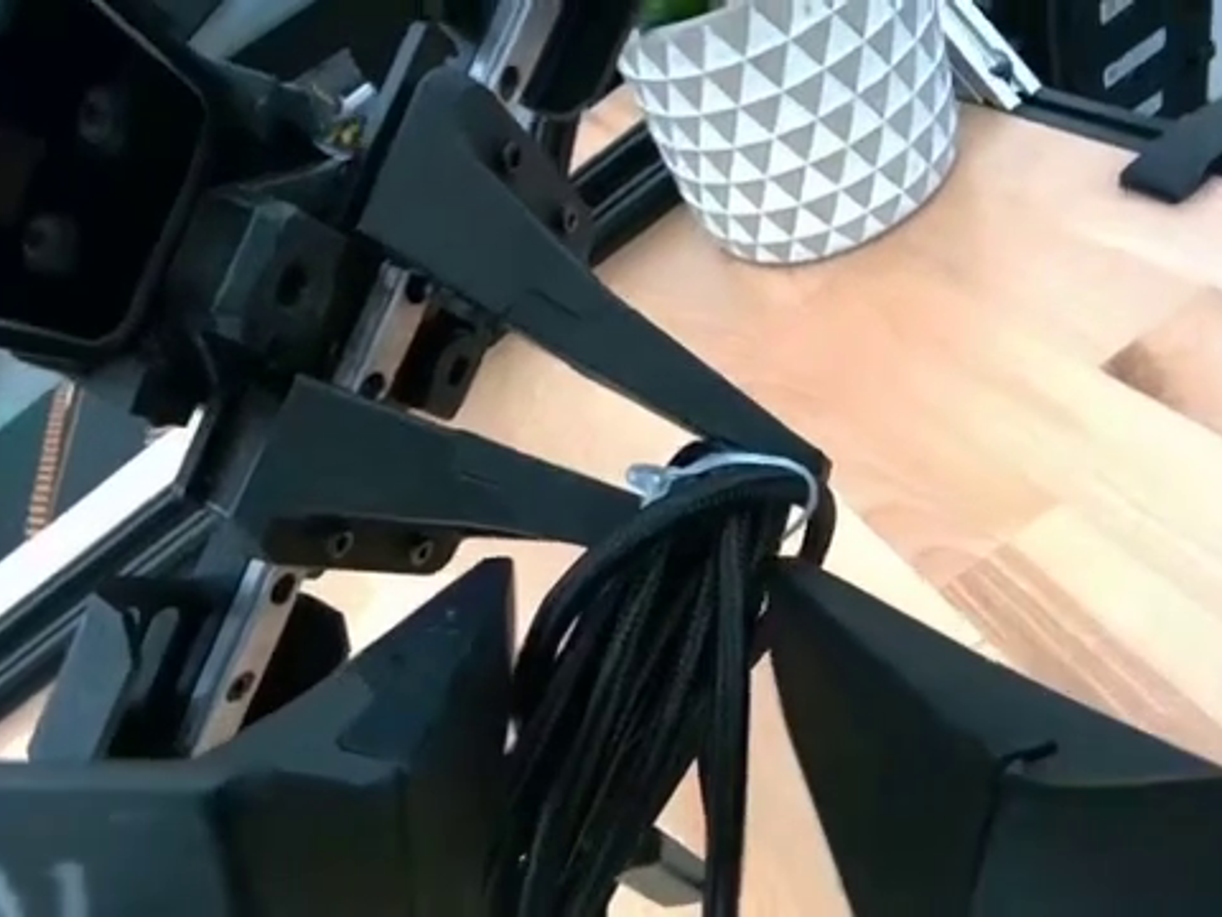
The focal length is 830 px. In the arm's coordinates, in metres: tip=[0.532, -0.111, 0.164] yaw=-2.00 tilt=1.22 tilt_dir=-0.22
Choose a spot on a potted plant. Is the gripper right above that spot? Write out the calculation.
Potted plant: pixel (793, 90)
Spot straight below the gripper: (640, 610)
Offset right in the picture ≈ 0.058 m
Offset up in the picture ≈ 0.275 m
Picture right, in the arm's axes = (cos(yaw), sin(yaw)) = (cos(-2.00), sin(-2.00)) = (-0.416, -0.909)
Picture up, in the arm's axes = (-sin(yaw), cos(yaw)) = (0.909, -0.416)
Move = offset right × picture right + offset up × picture up = 0.058 × (-0.416, -0.909) + 0.275 × (0.909, -0.416) = (0.226, -0.167) m
Target = tip + move = (0.532, -0.111) + (0.226, -0.167) = (0.758, -0.278) m
Length of the move = √(0.226² + (-0.167)²) = 0.281 m
Lined up (within 0.02 m)? 0.281 ≥ 0.02, so no
